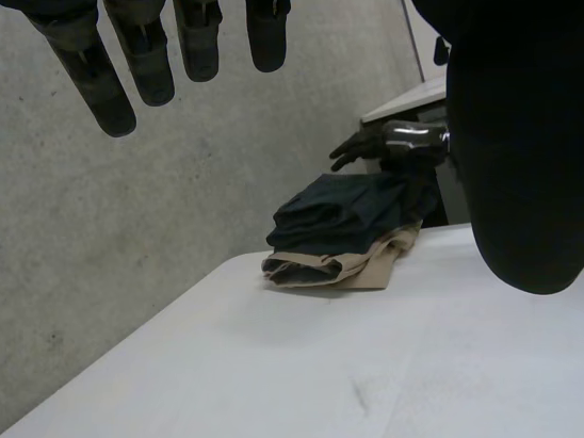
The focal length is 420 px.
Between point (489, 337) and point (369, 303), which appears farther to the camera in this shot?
point (369, 303)

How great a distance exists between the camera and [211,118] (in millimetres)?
1028

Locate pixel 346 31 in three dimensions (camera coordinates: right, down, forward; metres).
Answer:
(0.230, -0.793, 1.774)

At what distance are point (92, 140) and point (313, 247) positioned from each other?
459 mm

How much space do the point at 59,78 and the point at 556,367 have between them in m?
0.821

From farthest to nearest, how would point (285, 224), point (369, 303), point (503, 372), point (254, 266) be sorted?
point (254, 266), point (285, 224), point (369, 303), point (503, 372)

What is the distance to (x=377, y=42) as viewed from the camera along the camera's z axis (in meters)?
2.063

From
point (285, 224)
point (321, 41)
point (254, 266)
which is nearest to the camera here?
point (285, 224)

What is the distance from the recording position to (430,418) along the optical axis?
352 millimetres

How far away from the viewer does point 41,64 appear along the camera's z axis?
699 mm

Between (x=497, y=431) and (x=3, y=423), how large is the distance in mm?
644

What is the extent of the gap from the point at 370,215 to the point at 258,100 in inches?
28.20

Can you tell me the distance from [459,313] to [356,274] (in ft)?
0.549

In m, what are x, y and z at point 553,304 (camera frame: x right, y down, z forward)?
(0.269, 0.088, 0.434)

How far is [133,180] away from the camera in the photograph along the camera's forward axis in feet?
2.689

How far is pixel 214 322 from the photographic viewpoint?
0.679 m

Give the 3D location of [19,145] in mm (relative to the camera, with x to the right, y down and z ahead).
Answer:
(-436, -118, 653)

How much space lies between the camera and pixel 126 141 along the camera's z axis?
0.818 meters

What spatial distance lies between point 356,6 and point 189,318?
1.693 metres

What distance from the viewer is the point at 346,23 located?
1.784m

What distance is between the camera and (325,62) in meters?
1.569

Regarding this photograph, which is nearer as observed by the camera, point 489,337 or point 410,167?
point 489,337
